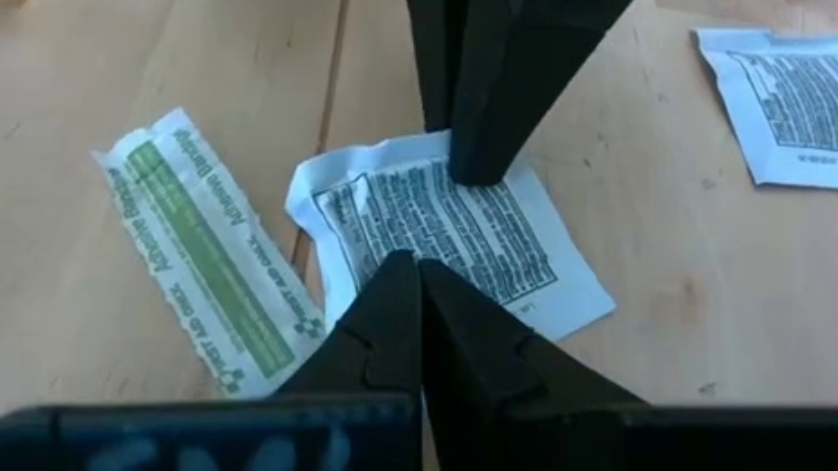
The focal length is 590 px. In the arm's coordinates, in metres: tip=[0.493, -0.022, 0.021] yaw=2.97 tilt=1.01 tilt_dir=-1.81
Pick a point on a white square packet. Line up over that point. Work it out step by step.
White square packet: pixel (459, 226)
Where the gripper would land: (420, 291)
Offset right in the picture ≈ 0.008 m
Offset up in the picture ≈ 0.013 m
Picture right, in the arm's axes = (cos(yaw), sin(yaw)) = (cos(2.97), sin(2.97)) = (-0.985, 0.171)
Picture up, in the arm's axes = (-sin(yaw), cos(yaw)) = (-0.171, -0.985)
Move = offset right * picture right + offset up * picture up = 0.008 * (-0.985, 0.171) + 0.013 * (-0.171, -0.985) = (-0.010, -0.011) m
Target = tip + move = (0.493, -0.022) + (-0.010, -0.011) = (0.483, -0.033) m
Length of the move = sqrt((-0.010)^2 + (-0.011)^2) = 0.015 m
Lined up before the move (within 0.02 m)? 0.015 < 0.02, so yes
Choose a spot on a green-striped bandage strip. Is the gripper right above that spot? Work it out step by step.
Green-striped bandage strip: pixel (206, 269)
Where the gripper would land: (420, 291)
Offset right in the picture ≈ -0.041 m
Offset up in the picture ≈ 0.002 m
Picture right, in the arm's axes = (cos(yaw), sin(yaw)) = (cos(2.97), sin(2.97)) = (-0.985, 0.171)
Picture up, in the arm's axes = (-sin(yaw), cos(yaw)) = (-0.171, -0.985)
Move = offset right * picture right + offset up * picture up = -0.041 * (-0.985, 0.171) + 0.002 * (-0.171, -0.985) = (0.040, -0.009) m
Target = tip + move = (0.493, -0.022) + (0.040, -0.009) = (0.533, -0.031) m
Length of the move = sqrt(0.040^2 + (-0.009)^2) = 0.041 m
Lined up (within 0.02 m)? 0.041 >= 0.02, so no
